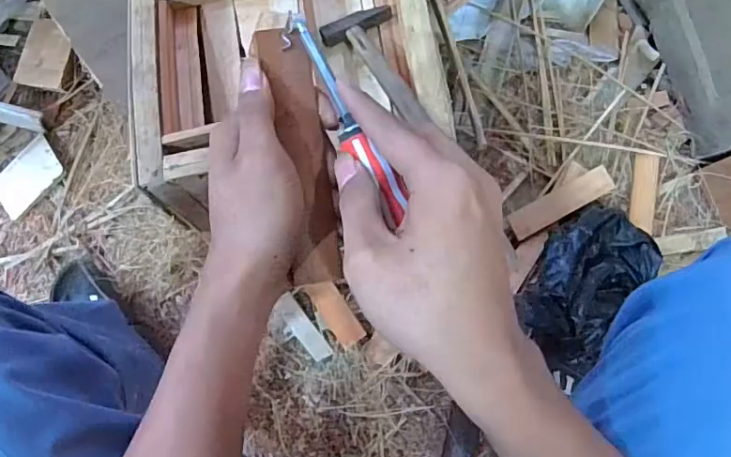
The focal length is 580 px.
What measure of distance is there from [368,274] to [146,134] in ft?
1.073

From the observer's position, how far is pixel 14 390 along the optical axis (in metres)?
0.273

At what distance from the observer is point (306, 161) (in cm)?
32.6

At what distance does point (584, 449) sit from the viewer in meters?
0.258

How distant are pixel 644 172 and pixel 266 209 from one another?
64.7cm

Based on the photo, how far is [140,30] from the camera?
1.691 ft

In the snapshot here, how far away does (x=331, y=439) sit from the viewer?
0.703 m

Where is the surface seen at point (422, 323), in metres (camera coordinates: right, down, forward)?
(0.025, 0.042, 0.252)

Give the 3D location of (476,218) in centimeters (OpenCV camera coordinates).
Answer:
(4.9, -0.5, 25.5)

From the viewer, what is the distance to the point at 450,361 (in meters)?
0.251

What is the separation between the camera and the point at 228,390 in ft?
0.975

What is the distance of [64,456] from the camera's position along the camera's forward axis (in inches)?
11.36

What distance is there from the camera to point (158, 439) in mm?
277

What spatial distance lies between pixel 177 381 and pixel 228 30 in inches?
15.43

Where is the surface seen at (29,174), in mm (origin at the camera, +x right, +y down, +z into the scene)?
(-521, -102, 797)
